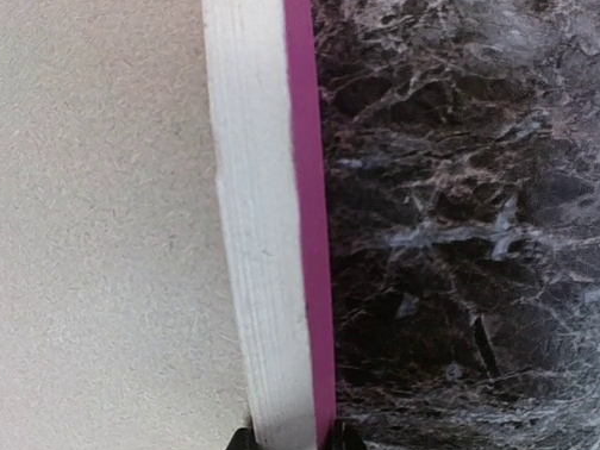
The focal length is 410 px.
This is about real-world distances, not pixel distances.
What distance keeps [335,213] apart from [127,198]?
1.93 inches

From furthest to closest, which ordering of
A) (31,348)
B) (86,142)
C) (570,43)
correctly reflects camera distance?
1. (31,348)
2. (86,142)
3. (570,43)

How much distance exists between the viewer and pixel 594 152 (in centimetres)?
6.6

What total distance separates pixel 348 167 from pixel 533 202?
39 millimetres

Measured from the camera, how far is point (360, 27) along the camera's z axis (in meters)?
0.073

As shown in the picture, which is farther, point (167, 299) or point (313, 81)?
point (167, 299)

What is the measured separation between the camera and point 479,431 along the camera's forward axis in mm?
88

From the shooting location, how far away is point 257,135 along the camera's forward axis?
0.066 metres

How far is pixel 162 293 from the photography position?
9.6cm

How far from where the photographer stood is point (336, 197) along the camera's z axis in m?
0.083

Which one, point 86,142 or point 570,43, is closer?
point 570,43

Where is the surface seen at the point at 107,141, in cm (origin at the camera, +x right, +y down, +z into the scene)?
(-4.6, -2.0, 8.9)

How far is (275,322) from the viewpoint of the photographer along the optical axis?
0.073 meters

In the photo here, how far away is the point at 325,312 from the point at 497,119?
0.052 meters

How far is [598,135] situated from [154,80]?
9.4 centimetres

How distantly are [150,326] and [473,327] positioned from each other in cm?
7.9

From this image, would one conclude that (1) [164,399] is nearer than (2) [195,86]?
No

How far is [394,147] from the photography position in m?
0.077

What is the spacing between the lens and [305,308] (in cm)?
7.1

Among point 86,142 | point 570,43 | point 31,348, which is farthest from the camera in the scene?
point 31,348

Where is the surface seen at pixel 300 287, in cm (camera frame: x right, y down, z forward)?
(0.0, 1.1, 7.0)

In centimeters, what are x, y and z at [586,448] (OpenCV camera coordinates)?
(7.9, 6.0, 8.1)

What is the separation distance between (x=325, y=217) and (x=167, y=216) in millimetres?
36
